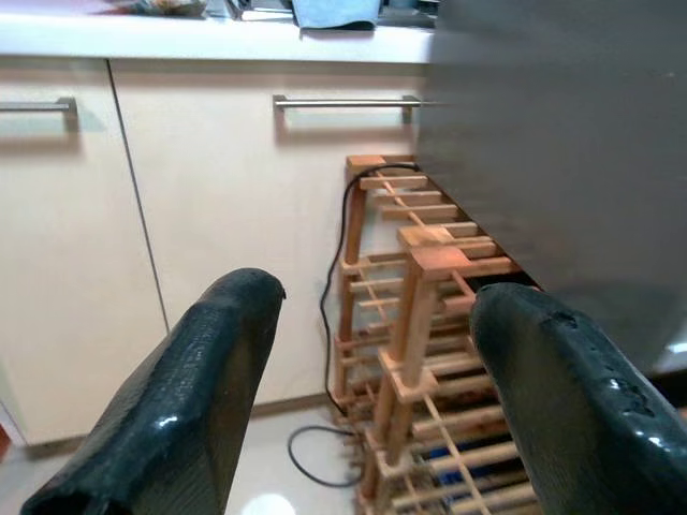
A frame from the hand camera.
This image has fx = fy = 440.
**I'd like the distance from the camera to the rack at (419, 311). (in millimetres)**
452mm, roughly.

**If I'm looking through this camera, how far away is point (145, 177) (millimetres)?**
That's 573mm.

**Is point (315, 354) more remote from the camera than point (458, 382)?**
yes

